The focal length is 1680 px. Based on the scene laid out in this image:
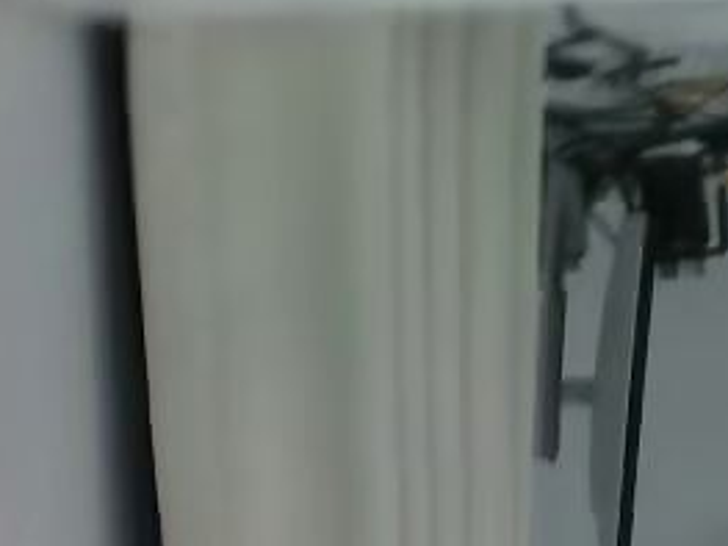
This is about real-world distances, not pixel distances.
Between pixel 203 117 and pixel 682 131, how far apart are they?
1032mm

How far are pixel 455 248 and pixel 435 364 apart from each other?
5.2 centimetres

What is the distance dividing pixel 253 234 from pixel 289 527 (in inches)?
4.91

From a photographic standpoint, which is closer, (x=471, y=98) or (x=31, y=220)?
(x=31, y=220)

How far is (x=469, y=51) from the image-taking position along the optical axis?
0.743 metres

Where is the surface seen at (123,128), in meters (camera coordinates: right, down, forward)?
(-0.106, -0.064, 0.760)

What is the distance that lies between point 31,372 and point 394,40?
7.90 inches

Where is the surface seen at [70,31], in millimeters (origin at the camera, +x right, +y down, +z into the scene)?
(-119, -99, 707)

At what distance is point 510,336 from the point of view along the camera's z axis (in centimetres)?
77.2

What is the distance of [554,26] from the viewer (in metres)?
1.128

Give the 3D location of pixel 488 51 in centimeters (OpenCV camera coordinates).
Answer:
(5.6, -9.9, 75.1)

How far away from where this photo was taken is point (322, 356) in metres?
0.712

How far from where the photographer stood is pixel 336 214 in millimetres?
710

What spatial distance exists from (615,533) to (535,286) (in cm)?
69.2

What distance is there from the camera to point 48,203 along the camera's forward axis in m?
0.682

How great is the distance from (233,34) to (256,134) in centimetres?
4.2

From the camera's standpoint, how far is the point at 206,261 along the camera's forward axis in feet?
2.331

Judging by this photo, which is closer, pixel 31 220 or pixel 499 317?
pixel 31 220

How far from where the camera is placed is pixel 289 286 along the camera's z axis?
28.00 inches

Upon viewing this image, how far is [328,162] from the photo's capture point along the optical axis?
27.93 inches
